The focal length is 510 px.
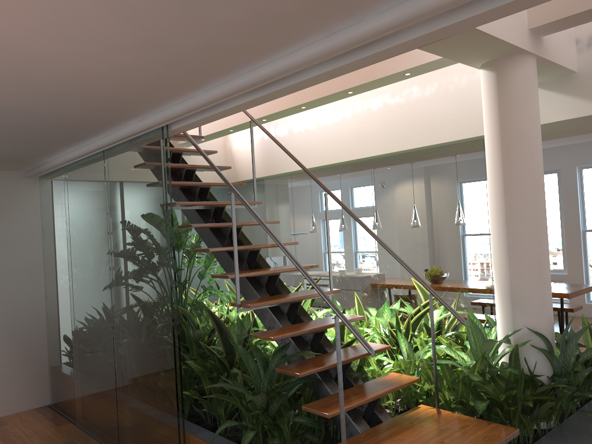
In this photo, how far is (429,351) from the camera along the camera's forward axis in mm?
3818

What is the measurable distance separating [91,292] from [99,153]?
1.12 m

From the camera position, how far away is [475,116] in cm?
411

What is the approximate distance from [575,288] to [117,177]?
17.8 ft

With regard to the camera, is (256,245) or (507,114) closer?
(507,114)

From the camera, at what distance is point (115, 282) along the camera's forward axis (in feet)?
12.3

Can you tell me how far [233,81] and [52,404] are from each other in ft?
13.9

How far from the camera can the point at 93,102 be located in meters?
2.74

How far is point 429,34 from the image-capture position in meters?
1.83

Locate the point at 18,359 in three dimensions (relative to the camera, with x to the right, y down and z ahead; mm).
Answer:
(-2699, 1334, 4981)

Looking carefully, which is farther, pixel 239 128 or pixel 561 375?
pixel 239 128

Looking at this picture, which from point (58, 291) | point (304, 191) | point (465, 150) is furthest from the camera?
point (304, 191)

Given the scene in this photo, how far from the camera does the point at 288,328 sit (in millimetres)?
3055

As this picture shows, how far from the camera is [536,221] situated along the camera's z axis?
306 cm

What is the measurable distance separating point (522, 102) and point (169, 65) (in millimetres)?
2083

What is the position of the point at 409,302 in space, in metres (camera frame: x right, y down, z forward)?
(1.07, 0.76, 4.82)

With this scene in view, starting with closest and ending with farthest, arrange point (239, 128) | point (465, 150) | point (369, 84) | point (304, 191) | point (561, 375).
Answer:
point (561, 375) → point (369, 84) → point (465, 150) → point (239, 128) → point (304, 191)

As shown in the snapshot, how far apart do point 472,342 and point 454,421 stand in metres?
0.57

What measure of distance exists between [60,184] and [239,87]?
2.99 m

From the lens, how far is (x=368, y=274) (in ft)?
17.0

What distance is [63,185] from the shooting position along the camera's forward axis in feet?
15.2

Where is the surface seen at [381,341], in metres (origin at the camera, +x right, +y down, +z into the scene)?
(0.68, 0.96, 4.10)

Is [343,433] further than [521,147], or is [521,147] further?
[521,147]
